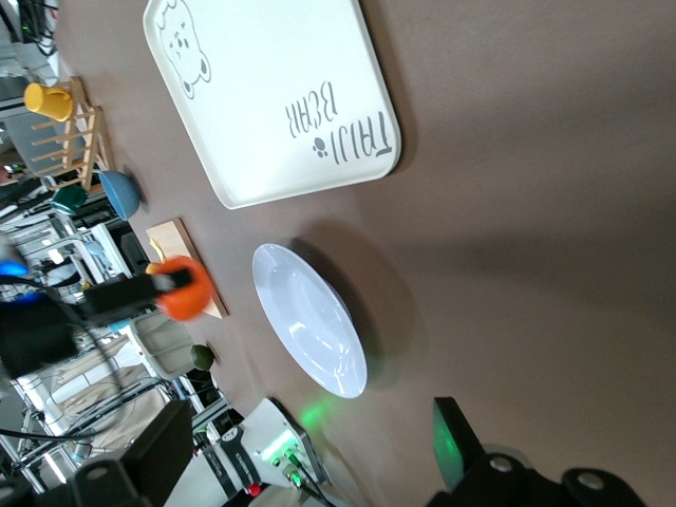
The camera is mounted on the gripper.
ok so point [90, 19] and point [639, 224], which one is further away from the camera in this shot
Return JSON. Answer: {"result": "point [90, 19]"}
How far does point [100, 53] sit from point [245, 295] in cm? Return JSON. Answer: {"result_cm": 53.5}
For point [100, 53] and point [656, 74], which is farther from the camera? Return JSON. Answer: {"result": "point [100, 53]"}
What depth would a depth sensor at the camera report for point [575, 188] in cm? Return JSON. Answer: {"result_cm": 22.4}
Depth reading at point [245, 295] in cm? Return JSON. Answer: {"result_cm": 75.7}
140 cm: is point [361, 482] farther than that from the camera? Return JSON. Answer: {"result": false}
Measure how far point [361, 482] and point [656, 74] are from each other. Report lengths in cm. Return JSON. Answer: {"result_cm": 75.3}
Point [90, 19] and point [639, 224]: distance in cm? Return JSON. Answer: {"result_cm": 88.8}
